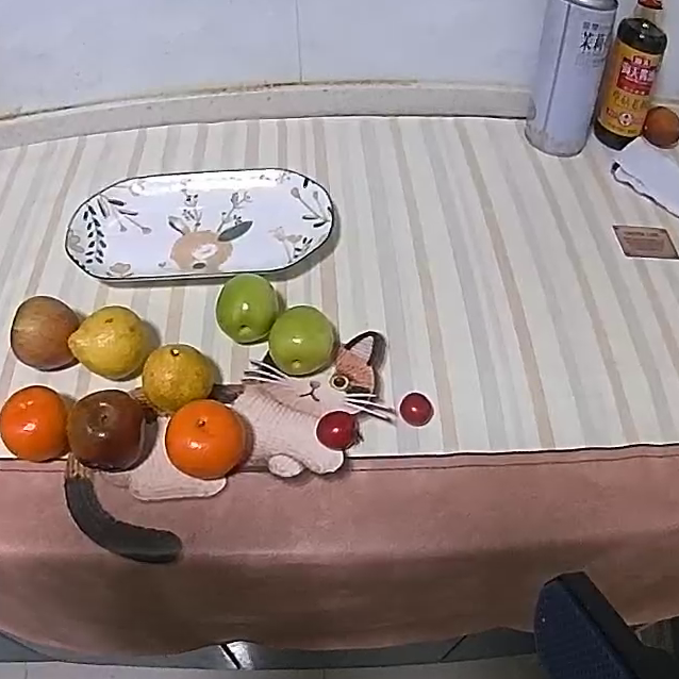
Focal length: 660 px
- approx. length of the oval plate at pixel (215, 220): 28.4 cm.
